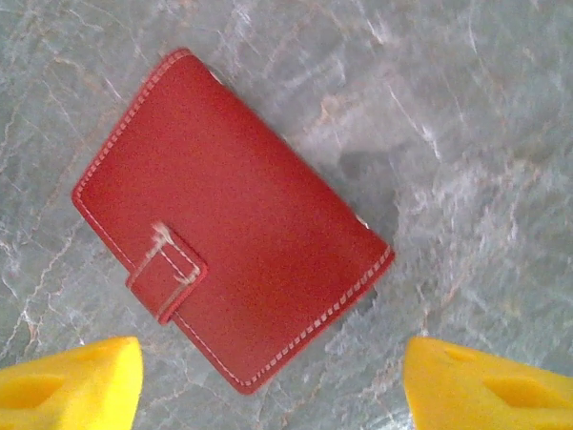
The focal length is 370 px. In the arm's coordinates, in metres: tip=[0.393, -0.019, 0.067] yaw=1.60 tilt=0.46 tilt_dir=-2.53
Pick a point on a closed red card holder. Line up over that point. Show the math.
Closed red card holder: pixel (230, 217)
Where the gripper would land: (297, 312)
Error right in the image ≈ -0.024 m
Error up in the image ≈ 0.031 m
Image right, in the arm's axes = (cos(yaw), sin(yaw)) = (cos(1.60), sin(1.60)) = (-0.029, 1.000)
Image up, in the arm's axes = (-sin(yaw), cos(yaw)) = (-1.000, -0.029)
Move = error right × image right + error up × image up = -0.024 × (-0.029, 1.000) + 0.031 × (-1.000, -0.029) = (-0.030, -0.025) m
New position = tip + move = (0.393, -0.019) + (-0.030, -0.025) = (0.363, -0.044) m
Distance to move = √((-0.030)² + (-0.025)²) = 0.039 m
Lined up already (within 0.02 m)? 0.039 ≥ 0.02, so no
